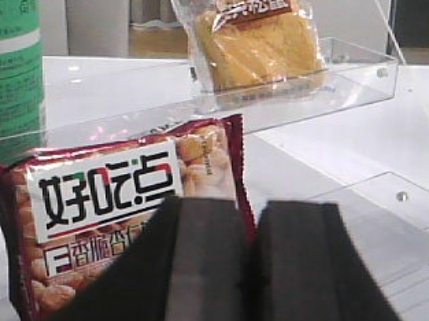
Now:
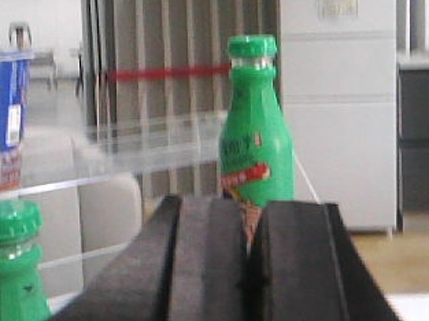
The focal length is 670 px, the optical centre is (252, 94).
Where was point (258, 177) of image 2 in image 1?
out of view
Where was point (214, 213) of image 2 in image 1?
on the gripper
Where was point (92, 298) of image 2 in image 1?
on the gripper
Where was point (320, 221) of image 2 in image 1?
on the gripper
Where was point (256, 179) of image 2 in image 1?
out of view
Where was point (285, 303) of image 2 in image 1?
on the gripper
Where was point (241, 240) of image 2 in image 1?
on the gripper
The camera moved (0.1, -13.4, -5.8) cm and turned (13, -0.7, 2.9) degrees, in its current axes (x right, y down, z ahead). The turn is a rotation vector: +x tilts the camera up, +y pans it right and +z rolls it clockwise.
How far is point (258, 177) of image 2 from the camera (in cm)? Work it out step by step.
In image 1: out of view, so can't triangulate
Depth ≈ 56.3 cm
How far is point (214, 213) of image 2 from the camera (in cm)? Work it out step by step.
In image 1: it moves with the camera, so can't triangulate
Depth ≈ 10.9 cm
